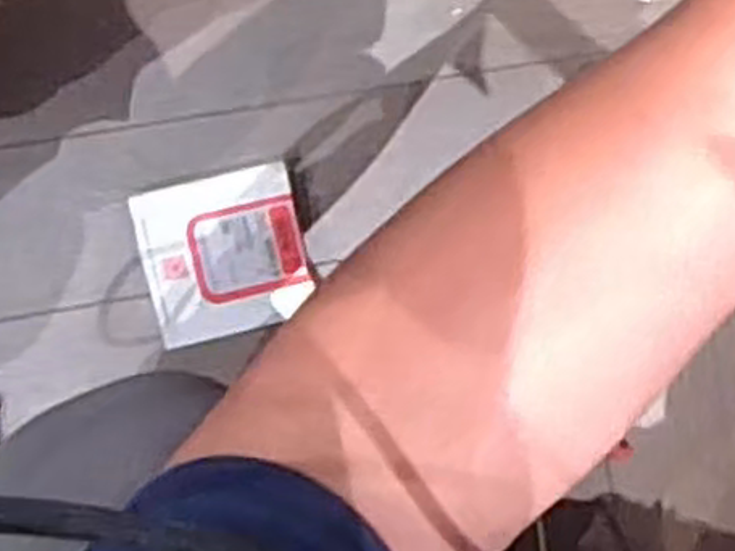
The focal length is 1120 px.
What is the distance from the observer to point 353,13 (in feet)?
2.331

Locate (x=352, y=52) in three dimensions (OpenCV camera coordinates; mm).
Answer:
(-10, -144, 715)

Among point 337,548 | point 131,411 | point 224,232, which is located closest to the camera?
point 337,548

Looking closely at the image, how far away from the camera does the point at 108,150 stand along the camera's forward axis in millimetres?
718

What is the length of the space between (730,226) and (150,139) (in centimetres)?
46.9

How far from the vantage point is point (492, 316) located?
12.74 inches

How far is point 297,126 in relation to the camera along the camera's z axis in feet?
2.384

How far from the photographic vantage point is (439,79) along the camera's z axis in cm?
71.5

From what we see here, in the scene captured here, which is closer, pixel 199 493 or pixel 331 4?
pixel 199 493

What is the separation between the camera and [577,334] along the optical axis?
1.073 feet

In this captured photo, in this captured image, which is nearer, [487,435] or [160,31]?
[487,435]

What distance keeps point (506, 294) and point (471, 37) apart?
427mm

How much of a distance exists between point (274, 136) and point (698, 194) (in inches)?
17.29

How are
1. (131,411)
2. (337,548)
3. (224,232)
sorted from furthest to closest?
1. (224,232)
2. (131,411)
3. (337,548)

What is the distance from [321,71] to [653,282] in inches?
16.86

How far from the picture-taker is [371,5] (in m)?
0.711

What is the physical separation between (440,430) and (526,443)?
0.096 ft

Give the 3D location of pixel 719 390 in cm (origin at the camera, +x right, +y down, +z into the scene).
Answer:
(23.6, 7.7, 74.7)

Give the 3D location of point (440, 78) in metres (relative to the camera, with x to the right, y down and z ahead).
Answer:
(0.047, -0.128, 0.716)

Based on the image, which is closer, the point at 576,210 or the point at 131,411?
the point at 576,210

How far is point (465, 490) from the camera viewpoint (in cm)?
33.4

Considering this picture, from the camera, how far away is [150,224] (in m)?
0.682

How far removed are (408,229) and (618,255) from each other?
0.207 feet
